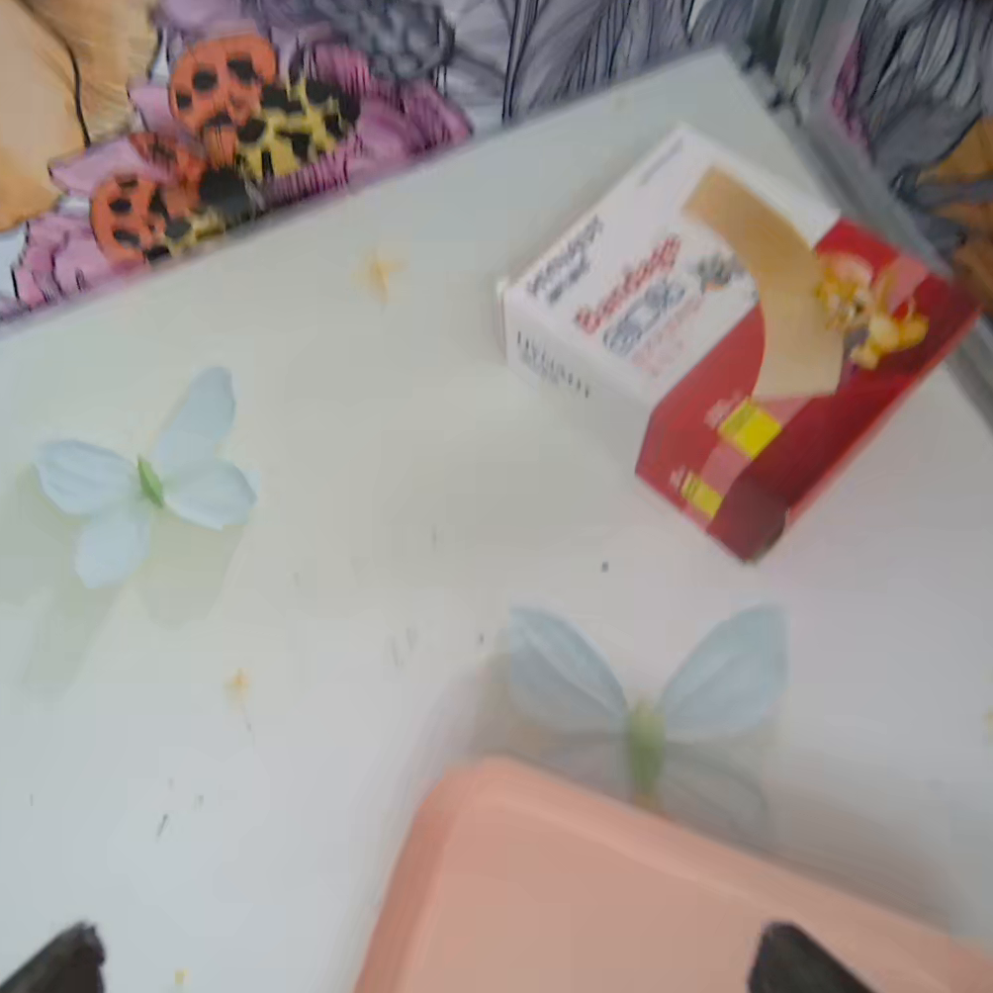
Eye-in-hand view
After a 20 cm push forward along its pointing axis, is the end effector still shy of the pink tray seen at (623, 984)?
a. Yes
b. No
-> b. No
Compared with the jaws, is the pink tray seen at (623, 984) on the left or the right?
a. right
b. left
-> a. right
